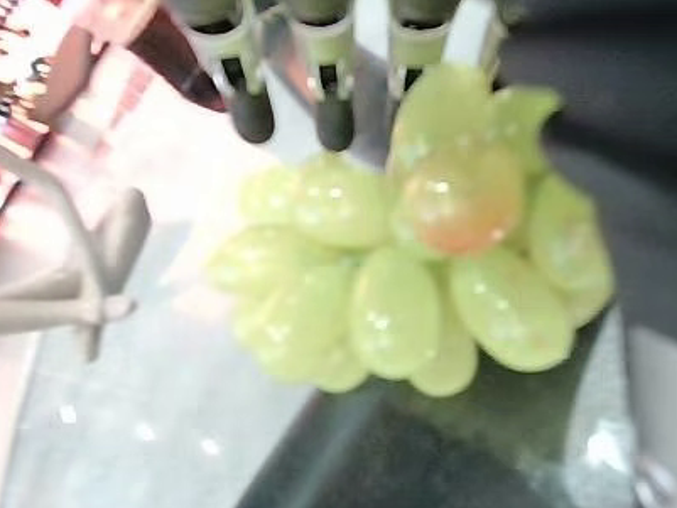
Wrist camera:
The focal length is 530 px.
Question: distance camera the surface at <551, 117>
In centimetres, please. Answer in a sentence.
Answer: The surface at <551, 117> lies at roughly 6.0 centimetres from the camera.

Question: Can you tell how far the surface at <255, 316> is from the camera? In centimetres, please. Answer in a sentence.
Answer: The surface at <255, 316> sits 14.7 centimetres from the camera.

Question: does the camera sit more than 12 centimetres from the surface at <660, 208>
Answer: no

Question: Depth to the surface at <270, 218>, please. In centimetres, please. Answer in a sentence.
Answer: The estimated depth of the surface at <270, 218> from the camera is 15.4 centimetres.

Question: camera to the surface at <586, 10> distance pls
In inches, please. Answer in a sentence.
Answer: The z-distance from the camera to the surface at <586, 10> is 1.9 inches.

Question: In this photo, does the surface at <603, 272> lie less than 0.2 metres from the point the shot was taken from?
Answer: yes

